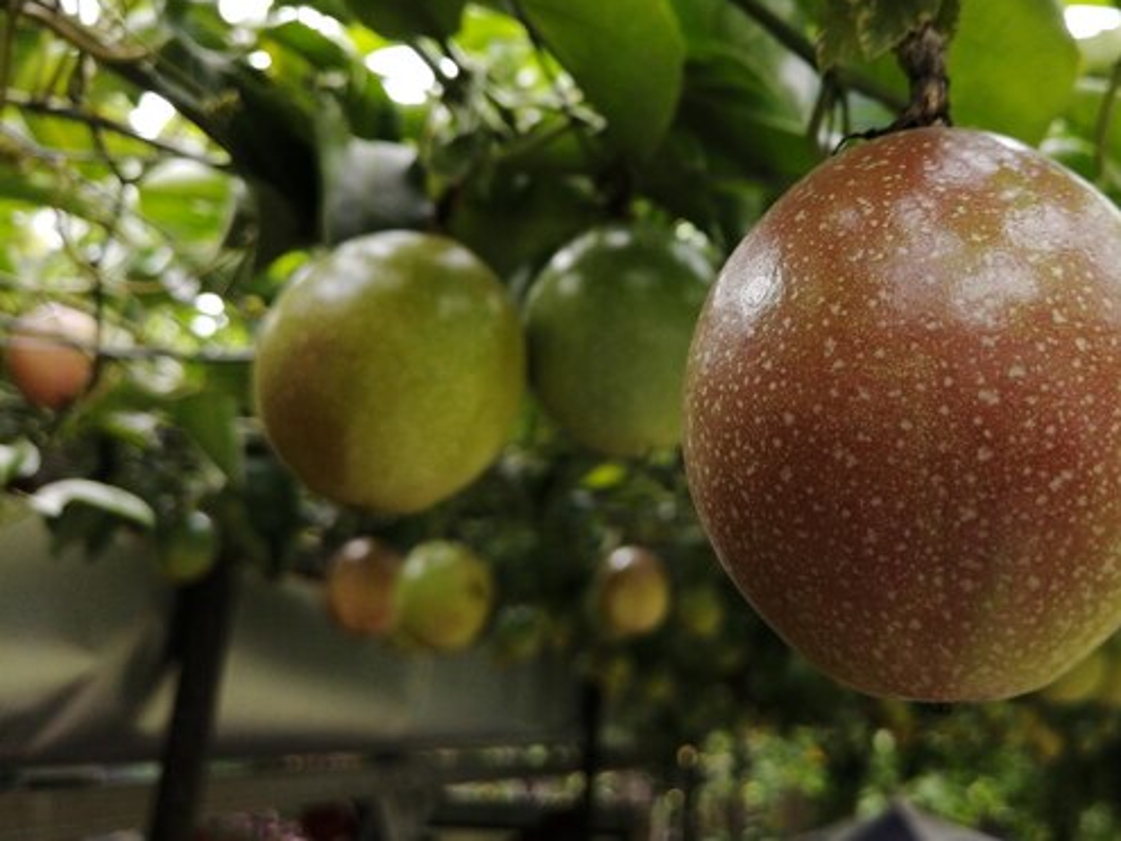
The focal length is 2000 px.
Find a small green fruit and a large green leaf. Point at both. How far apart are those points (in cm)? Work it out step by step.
Small green fruit: pixel (390, 372), depth ≈ 37.8 cm
Large green leaf: pixel (603, 35), depth ≈ 39.1 cm
Offset in the image plane ≈ 7.6 cm
Depth offset = 39.1 − 37.8 = 1.3 cm
Straight-line distance = √(offset in the image plane² + depth offset²) = √(7.6² + 1.3²) = 7.7 cm
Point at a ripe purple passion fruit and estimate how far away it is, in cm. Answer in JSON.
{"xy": [943, 415], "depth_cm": 26.7}
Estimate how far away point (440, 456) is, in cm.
38.7
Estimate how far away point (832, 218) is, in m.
0.281
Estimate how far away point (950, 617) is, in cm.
27.5
